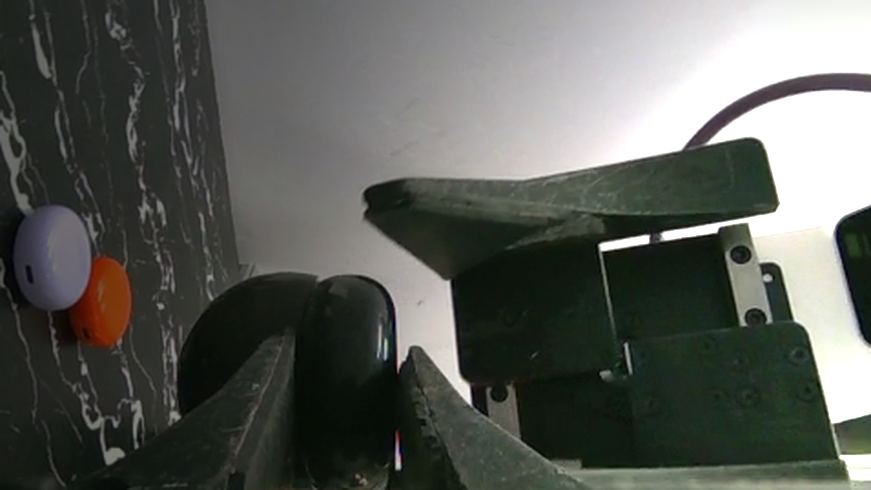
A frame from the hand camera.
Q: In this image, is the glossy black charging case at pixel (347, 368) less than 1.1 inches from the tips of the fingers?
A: Yes.
